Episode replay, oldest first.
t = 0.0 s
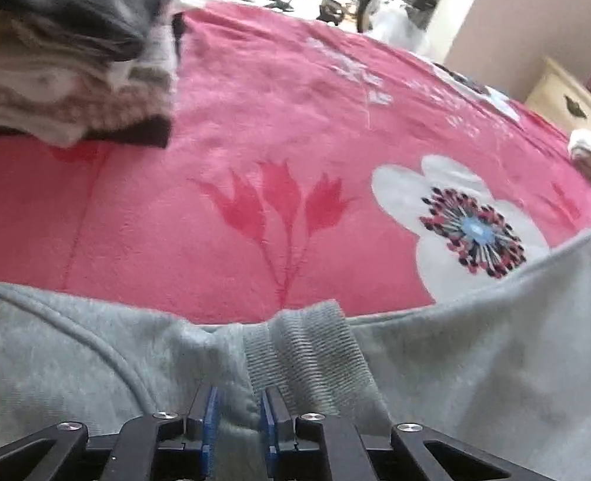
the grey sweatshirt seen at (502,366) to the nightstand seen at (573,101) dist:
1.558 m
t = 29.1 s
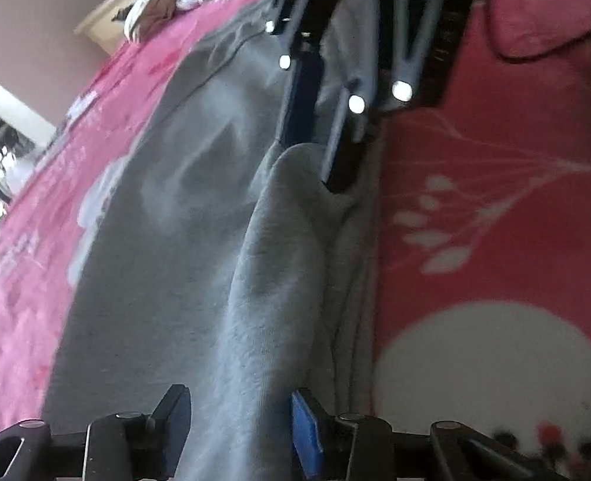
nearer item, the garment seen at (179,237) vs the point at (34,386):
the garment seen at (179,237)
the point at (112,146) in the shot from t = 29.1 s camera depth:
0.545 m
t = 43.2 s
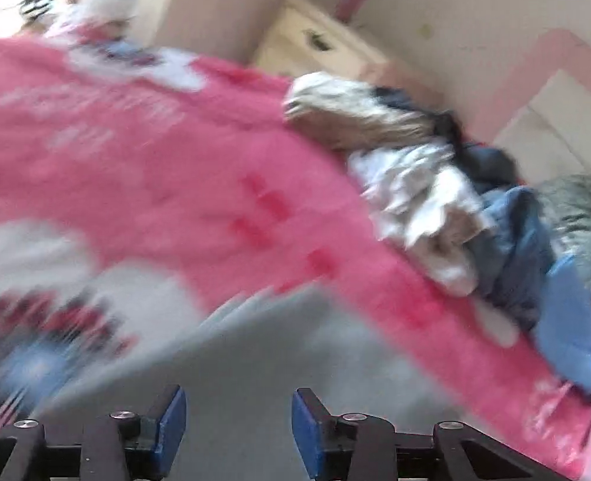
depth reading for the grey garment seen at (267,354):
0.313 m
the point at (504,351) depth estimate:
0.527 m
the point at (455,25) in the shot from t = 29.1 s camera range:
0.141 m
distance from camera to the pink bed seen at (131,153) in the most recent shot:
0.412 m
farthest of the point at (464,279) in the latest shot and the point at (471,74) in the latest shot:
the point at (471,74) in the latest shot
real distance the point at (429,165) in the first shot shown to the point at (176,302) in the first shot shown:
0.345 m
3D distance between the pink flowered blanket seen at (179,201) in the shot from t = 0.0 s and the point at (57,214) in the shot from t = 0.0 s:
0.087 m
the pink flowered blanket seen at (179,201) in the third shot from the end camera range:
0.306 m
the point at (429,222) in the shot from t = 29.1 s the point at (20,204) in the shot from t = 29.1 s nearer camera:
the point at (429,222) in the shot from t = 29.1 s
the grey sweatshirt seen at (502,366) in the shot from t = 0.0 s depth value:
0.276 m
